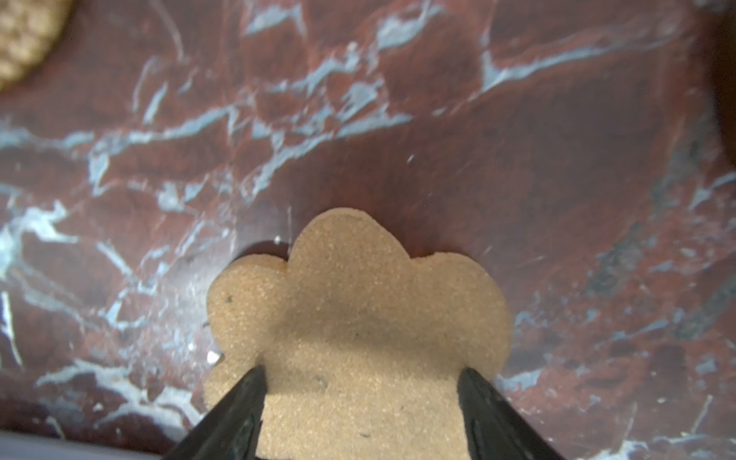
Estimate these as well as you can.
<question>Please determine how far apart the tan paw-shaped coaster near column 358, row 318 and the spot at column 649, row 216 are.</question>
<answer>9.9 cm</answer>
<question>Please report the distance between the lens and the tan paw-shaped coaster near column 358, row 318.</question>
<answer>8.9 cm</answer>
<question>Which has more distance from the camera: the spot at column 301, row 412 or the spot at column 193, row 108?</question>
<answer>the spot at column 301, row 412</answer>
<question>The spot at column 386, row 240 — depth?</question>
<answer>8.3 cm</answer>
